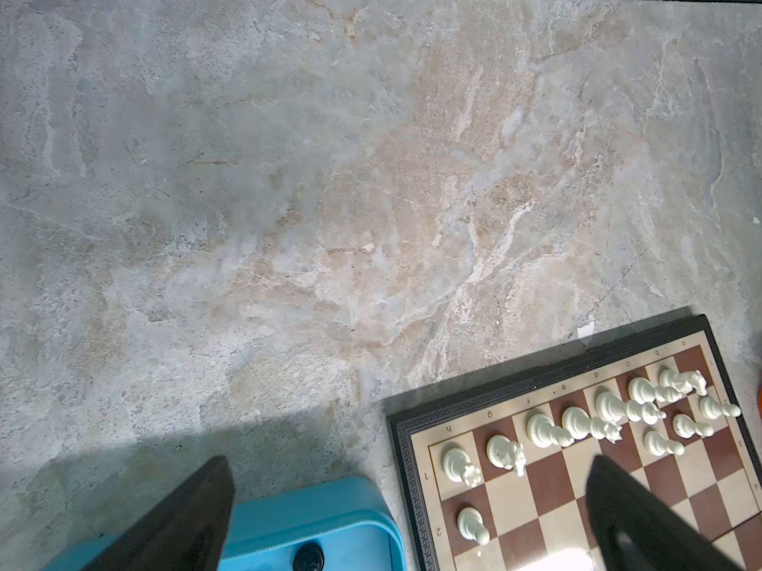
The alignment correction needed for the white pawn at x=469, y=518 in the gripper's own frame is 0.039 m right and 0.147 m down.
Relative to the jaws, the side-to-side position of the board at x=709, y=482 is 0.234 m right.
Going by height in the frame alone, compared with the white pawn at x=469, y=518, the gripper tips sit higher.
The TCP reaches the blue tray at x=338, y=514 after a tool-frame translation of 0.034 m left, 0.103 m down and 0.052 m forward.
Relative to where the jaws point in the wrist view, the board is 0.182 m down.
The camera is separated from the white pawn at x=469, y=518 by 0.227 m.
